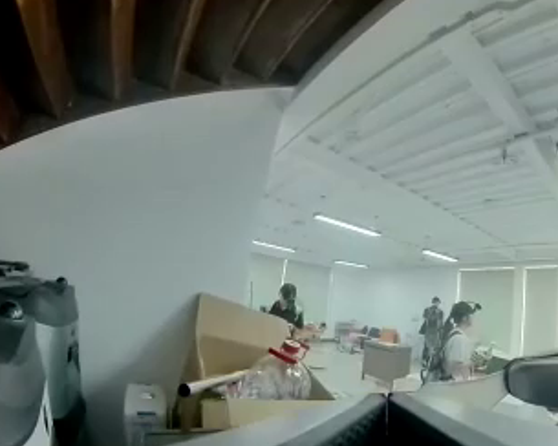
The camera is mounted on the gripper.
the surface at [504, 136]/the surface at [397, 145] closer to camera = surface at [504, 136]
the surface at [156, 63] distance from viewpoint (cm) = 128
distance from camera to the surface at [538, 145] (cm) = 142
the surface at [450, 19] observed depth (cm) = 92
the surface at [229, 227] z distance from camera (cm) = 165
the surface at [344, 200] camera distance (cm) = 388
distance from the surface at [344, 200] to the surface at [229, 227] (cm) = 255
